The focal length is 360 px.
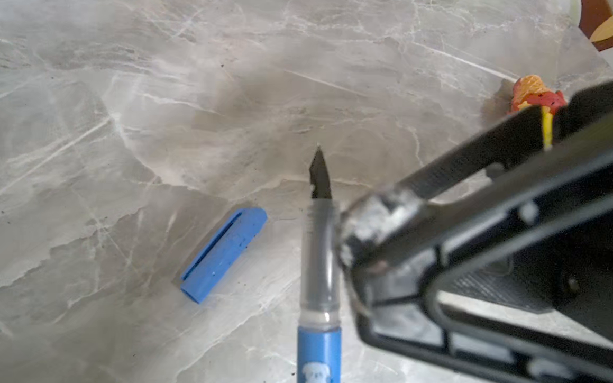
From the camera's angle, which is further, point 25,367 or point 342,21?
point 342,21

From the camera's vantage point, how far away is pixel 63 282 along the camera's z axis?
0.167m

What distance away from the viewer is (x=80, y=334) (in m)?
0.160

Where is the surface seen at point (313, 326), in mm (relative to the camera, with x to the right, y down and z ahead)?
(2, 32, 87)

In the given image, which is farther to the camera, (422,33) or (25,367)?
(422,33)

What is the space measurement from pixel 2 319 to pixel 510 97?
38.3cm

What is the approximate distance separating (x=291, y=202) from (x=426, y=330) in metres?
0.161

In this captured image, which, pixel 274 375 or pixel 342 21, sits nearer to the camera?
pixel 274 375

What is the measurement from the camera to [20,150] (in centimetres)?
18.5

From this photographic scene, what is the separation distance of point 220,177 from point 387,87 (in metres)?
0.149

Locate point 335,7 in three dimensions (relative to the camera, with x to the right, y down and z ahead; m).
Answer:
(0.023, -0.134, 0.298)

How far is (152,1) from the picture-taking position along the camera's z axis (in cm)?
24.5

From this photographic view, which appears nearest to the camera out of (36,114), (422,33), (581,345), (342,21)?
(581,345)

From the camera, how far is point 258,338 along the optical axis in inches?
7.20

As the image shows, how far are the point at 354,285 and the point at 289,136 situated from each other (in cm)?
18.2

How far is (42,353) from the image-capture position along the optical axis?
0.503 feet

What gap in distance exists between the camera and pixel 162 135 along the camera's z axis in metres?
0.211

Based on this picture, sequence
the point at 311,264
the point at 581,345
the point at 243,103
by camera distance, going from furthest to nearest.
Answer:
the point at 243,103
the point at 311,264
the point at 581,345

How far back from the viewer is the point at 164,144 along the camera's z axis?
0.687 ft

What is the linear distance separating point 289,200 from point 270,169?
0.022m

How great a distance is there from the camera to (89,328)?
162 mm

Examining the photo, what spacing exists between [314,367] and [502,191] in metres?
0.057

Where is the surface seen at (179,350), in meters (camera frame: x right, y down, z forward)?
(-0.062, 0.074, 0.169)
